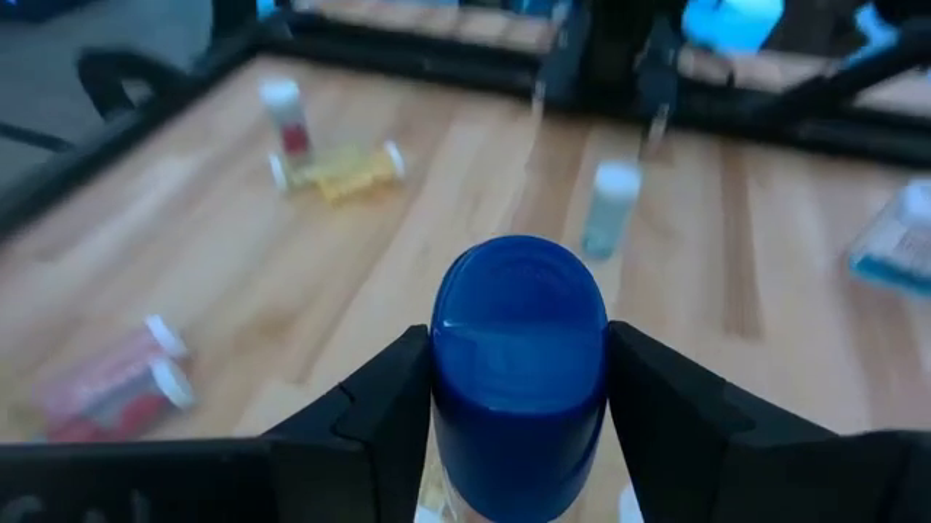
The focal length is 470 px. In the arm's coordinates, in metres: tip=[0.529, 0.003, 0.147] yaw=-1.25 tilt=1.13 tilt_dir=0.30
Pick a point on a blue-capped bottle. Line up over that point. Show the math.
Blue-capped bottle: at (518, 349)
Going straight down, the gripper lands at: (513, 347)
Offset right in the image ≈ -0.001 m
Offset up in the image ≈ -0.008 m
Image right, in the arm's axes = (cos(yaw), sin(yaw)) = (cos(-1.25), sin(-1.25)) = (0.315, -0.949)
Image up, in the arm's axes = (-sin(yaw), cos(yaw)) = (0.949, 0.315)
Move = offset right · image right + offset up · image up = -0.001 · (0.315, -0.949) + (-0.008) · (0.949, 0.315) = (-0.008, -0.002) m
Target = tip + move = (0.529, 0.003) + (-0.008, -0.002) = (0.521, 0.001) m
Distance to move = √((-0.008)² + (-0.002)²) = 0.008 m
Already lined up (within 0.02 m)? 0.008 < 0.02, so yes
